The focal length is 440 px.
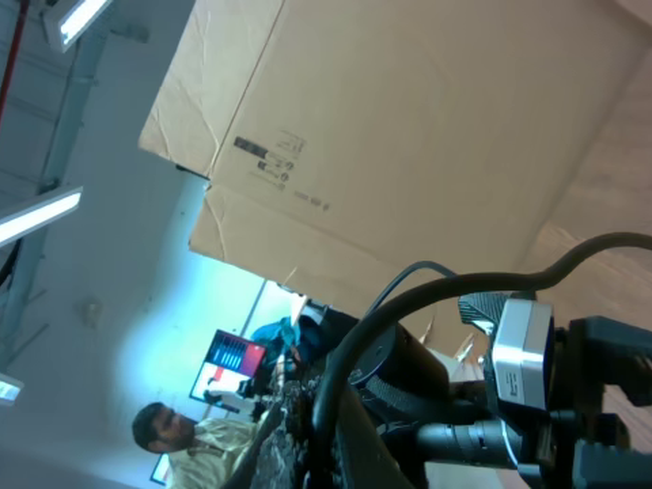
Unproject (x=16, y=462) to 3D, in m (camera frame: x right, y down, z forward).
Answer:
(-2.778, 1.961, 3.955)

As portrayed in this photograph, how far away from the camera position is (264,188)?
2.875ft

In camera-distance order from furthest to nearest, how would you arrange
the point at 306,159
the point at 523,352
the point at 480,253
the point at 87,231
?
the point at 87,231 > the point at 480,253 > the point at 306,159 > the point at 523,352

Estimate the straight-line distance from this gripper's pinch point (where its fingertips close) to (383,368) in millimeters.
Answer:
193

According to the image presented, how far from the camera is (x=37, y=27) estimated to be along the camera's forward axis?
8.829 feet

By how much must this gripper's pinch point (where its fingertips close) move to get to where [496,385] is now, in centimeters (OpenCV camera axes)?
(9.2, 4.2, 14.3)

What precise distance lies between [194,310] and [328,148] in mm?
3074

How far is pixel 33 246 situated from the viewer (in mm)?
3394

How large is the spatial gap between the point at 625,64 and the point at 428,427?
892 millimetres

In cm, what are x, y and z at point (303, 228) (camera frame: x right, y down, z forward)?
(-4.5, -3.2, 90.1)

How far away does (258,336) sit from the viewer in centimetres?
356.2

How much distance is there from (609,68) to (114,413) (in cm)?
426.7

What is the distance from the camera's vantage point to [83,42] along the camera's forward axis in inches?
110.94

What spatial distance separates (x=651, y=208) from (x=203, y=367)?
115.99 inches

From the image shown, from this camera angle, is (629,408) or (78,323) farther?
(78,323)

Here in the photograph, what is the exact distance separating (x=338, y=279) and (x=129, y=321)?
322.9 centimetres

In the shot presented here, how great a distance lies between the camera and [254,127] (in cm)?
84.5

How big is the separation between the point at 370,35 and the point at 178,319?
3292 millimetres

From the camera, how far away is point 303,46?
2.659 feet

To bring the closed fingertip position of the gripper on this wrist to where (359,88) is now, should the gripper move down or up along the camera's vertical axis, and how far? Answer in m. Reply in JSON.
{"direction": "up", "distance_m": 0.330}

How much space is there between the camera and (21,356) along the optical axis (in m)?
3.695

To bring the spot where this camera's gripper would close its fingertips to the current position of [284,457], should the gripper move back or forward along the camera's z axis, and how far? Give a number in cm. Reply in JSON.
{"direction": "back", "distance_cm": 3.3}

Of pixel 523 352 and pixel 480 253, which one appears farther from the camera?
pixel 480 253

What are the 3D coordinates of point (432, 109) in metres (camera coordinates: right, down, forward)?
(0.207, -0.262, 0.851)

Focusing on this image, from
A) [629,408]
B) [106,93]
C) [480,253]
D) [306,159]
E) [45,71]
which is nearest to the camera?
[629,408]

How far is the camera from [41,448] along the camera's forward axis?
3.930m

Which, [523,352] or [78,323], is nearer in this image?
[523,352]
